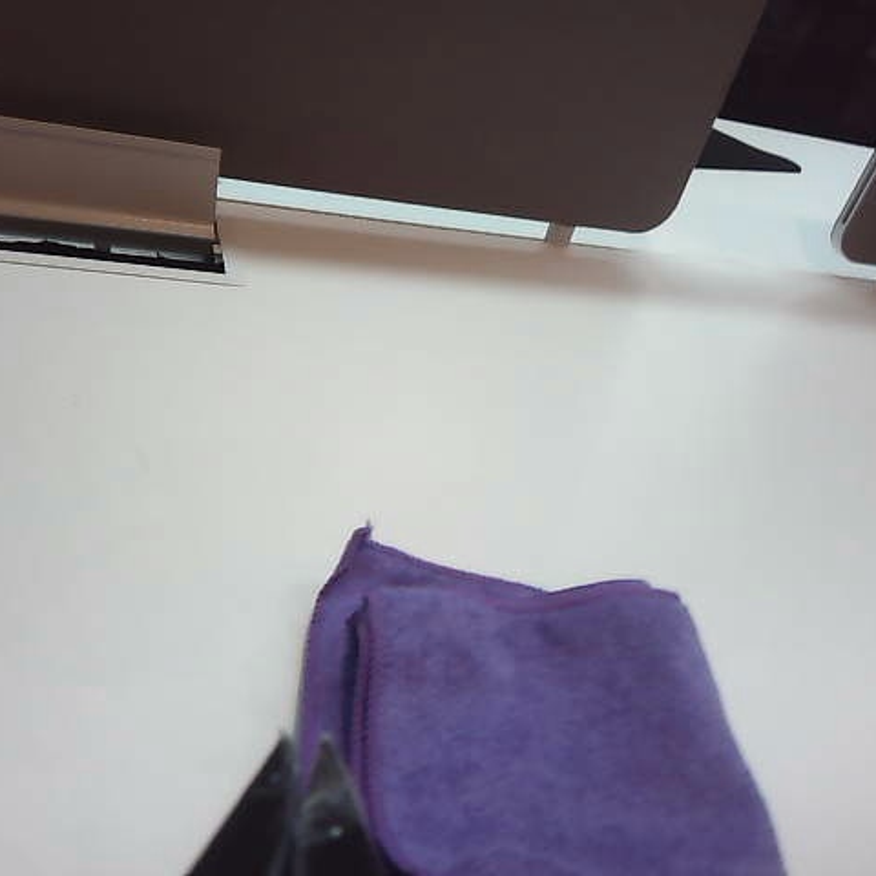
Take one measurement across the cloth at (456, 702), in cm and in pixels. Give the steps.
Real span ≈ 15.2 cm
Endpoints: (302, 702), (719, 702)
Span in the image = 719 - 302 = 417 px
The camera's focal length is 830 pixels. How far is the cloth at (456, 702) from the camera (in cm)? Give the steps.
Depth = focal length * real span / span in the image = 830 * 15.2 / 417 = 30.3 cm
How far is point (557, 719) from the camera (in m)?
0.297
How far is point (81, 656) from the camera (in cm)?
29.1
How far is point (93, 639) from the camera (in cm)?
29.7
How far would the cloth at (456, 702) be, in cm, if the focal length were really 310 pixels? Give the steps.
Depth = focal length * real span / span in the image = 310 * 15.2 / 417 = 11.3 cm
